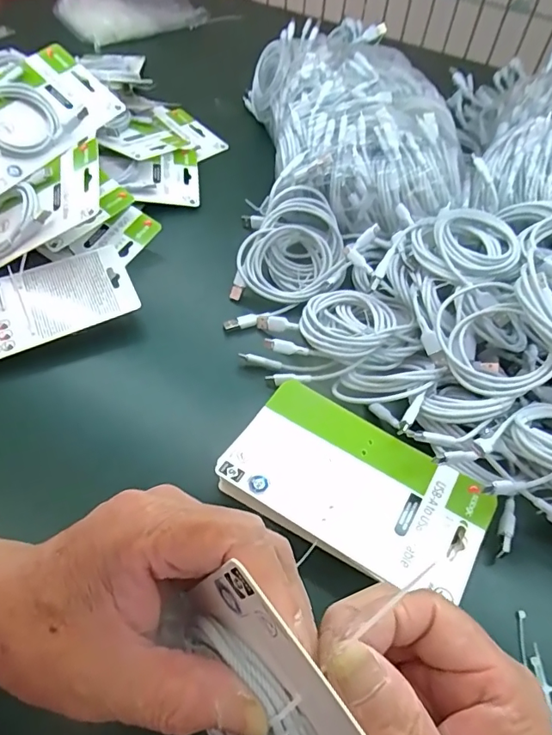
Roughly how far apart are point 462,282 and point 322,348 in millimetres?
129

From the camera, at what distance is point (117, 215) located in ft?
1.722

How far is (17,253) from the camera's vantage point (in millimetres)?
465

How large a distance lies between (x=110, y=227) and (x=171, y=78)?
531 millimetres

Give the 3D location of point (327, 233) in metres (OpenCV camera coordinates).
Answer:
(0.054, -0.141, 0.521)

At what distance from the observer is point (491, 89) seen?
65.5 cm

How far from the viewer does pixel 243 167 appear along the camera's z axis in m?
0.645

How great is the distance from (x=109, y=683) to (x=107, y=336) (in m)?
0.339

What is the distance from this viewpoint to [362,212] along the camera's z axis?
1.643ft

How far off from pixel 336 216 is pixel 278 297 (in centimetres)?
10.6

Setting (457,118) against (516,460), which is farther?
(457,118)

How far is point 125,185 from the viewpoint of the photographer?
561 mm

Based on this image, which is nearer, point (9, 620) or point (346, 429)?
point (9, 620)

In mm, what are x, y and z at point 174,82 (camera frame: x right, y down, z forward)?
(-186, -524, 913)

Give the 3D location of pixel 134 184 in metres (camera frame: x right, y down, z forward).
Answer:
(-0.160, -0.208, 0.563)

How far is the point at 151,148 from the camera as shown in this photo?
1.914 feet

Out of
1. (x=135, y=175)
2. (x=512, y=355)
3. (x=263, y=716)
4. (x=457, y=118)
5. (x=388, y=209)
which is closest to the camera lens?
(x=263, y=716)

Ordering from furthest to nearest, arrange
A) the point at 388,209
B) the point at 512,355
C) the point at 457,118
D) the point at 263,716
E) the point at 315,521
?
the point at 457,118 > the point at 388,209 > the point at 512,355 > the point at 315,521 > the point at 263,716

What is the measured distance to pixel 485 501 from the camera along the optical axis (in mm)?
348

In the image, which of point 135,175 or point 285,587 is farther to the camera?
point 135,175

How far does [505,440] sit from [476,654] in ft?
0.708

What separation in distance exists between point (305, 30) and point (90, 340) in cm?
47.0

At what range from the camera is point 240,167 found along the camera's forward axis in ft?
2.114
